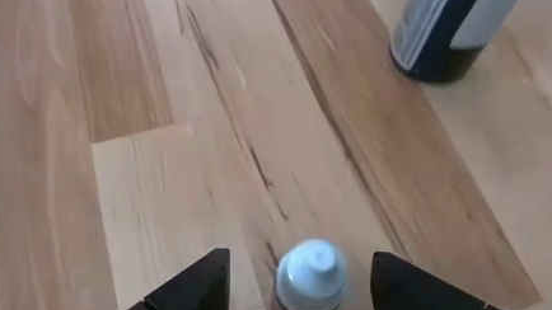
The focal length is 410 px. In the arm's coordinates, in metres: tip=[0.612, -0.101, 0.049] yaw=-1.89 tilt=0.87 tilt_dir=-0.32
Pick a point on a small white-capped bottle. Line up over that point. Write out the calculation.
Small white-capped bottle: at (309, 281)
Spot straight below the gripper: (309, 272)
Error right in the image: about -0.002 m
Error up in the image: about -0.010 m
Image right, in the arm's axes = (cos(yaw), sin(yaw)) = (cos(-1.89), sin(-1.89)) = (-0.314, -0.949)
Image up, in the arm's axes = (-sin(yaw), cos(yaw)) = (0.949, -0.314)
Move = error right * image right + error up * image up = -0.002 * (-0.314, -0.949) + (-0.010) * (0.949, -0.314) = (-0.009, 0.005) m
New position = tip + move = (0.612, -0.101) + (-0.009, 0.005) = (0.603, -0.096) m
Distance to move = sqrt((-0.009)^2 + 0.005^2) = 0.010 m
Lined up before the move (within 0.02 m)? 0.010 < 0.02, so yes
